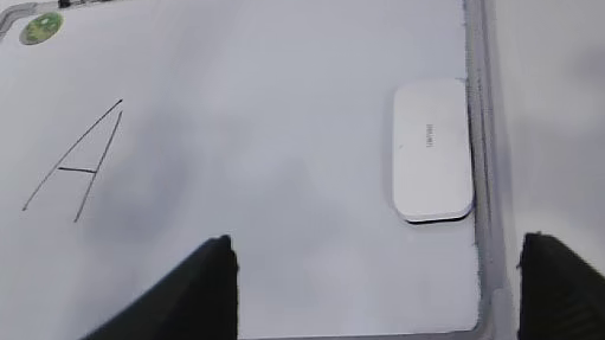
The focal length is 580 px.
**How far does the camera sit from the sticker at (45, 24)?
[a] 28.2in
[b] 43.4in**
a

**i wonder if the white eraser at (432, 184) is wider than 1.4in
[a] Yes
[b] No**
a

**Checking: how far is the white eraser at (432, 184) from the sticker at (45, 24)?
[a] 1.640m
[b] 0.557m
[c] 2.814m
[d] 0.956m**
b

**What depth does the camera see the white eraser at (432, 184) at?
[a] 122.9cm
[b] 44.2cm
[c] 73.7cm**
b

